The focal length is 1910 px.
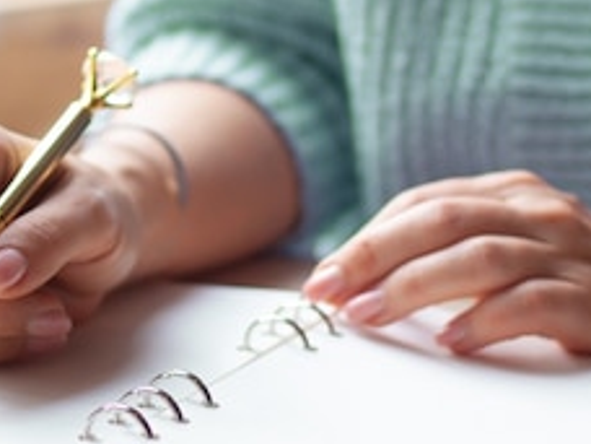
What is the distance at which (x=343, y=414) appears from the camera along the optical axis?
77 centimetres

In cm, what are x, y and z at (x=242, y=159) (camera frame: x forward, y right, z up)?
(108, -3, 4)

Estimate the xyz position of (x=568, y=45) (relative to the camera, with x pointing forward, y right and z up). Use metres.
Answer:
(1.14, 0.16, 0.10)

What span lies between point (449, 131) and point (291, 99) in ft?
0.33

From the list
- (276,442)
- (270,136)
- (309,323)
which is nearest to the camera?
(276,442)

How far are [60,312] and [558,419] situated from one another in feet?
0.74

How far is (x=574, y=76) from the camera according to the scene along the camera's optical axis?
114cm

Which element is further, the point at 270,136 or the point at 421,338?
the point at 270,136

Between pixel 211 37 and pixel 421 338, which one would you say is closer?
pixel 421 338

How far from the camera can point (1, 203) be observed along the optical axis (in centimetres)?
83

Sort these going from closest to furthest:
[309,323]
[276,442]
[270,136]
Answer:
[276,442]
[309,323]
[270,136]

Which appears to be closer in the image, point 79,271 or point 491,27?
point 79,271

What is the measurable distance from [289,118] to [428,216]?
26 centimetres

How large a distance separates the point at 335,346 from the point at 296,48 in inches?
16.4

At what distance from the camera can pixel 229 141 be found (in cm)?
109

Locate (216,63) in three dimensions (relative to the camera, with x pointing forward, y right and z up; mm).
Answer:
(1149, -48, 95)

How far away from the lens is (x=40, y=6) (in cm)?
159

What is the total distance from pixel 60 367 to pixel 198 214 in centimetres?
19

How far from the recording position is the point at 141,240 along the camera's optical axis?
0.93 metres

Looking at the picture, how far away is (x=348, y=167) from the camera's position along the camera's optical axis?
1214 millimetres

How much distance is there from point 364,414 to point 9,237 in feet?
0.59

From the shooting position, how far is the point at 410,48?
118 centimetres

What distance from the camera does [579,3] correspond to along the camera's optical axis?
3.74 feet
